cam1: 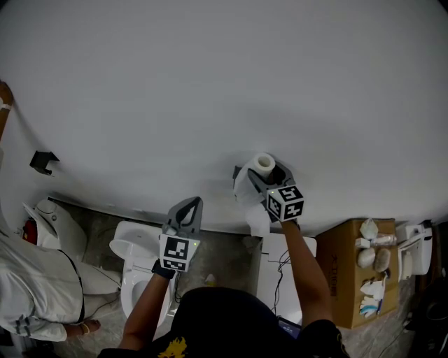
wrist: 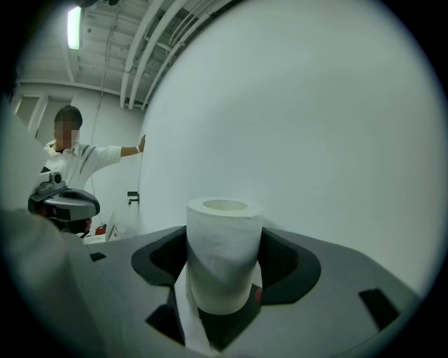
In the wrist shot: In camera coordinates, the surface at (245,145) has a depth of 134 mm.
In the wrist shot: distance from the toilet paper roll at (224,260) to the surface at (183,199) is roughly 184 mm
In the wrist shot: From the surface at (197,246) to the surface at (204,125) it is 201 mm.
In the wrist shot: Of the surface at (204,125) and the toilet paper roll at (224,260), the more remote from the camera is the surface at (204,125).
